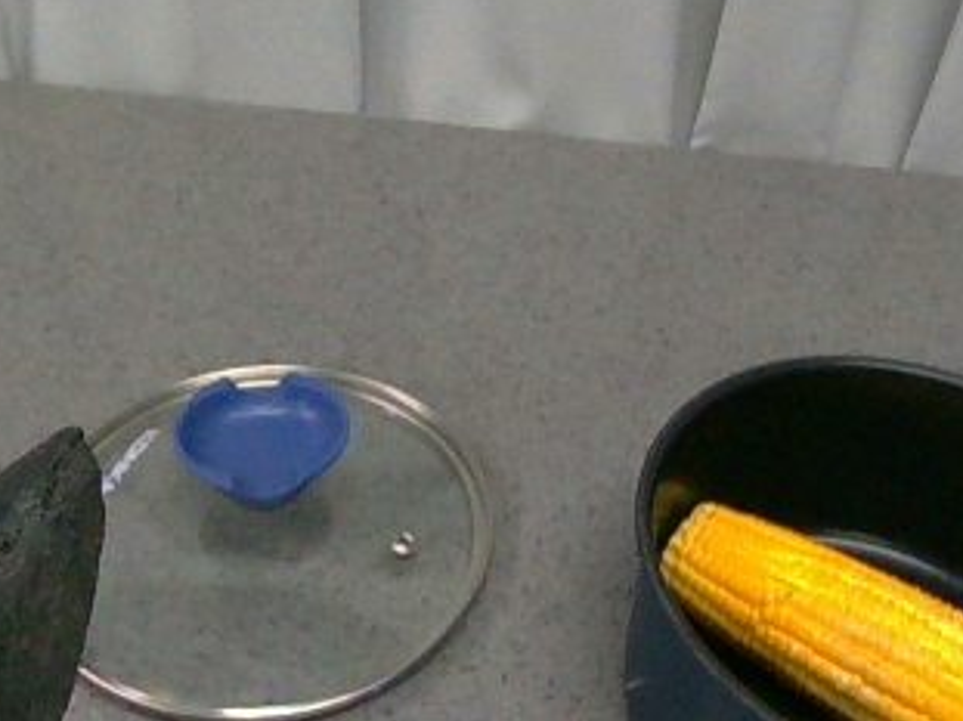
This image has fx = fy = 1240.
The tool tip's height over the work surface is 27.8 centimetres.
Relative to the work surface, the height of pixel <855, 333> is 0.0 centimetres.
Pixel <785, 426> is 6.1 centimetres above the work surface.
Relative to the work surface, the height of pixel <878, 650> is 6.5 centimetres.
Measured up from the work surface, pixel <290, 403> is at 5.1 centimetres.
